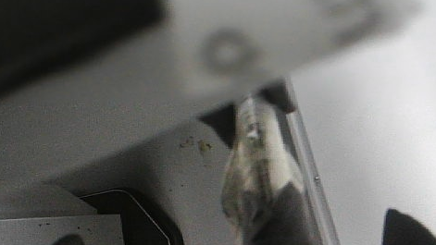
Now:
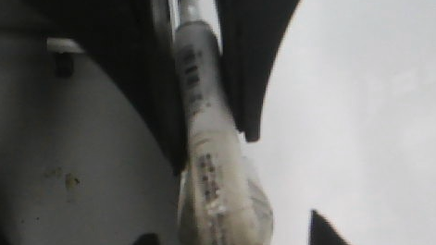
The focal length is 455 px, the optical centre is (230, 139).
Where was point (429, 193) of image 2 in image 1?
out of view
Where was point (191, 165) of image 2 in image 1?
moved
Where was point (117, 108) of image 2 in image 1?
hidden
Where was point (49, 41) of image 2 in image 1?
hidden
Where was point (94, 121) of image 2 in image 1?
hidden
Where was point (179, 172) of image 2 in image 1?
moved
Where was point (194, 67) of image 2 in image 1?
moved
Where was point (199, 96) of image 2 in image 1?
moved
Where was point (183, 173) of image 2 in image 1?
moved
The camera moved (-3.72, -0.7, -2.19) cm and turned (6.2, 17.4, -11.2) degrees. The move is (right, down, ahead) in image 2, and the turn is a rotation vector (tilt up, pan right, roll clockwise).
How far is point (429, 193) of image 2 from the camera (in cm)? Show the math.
In image 1: out of view, so can't triangulate
Estimated depth: about 30.7 cm
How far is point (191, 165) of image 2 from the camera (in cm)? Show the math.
In image 1: it moved, so can't triangulate
Estimated depth: about 12.8 cm
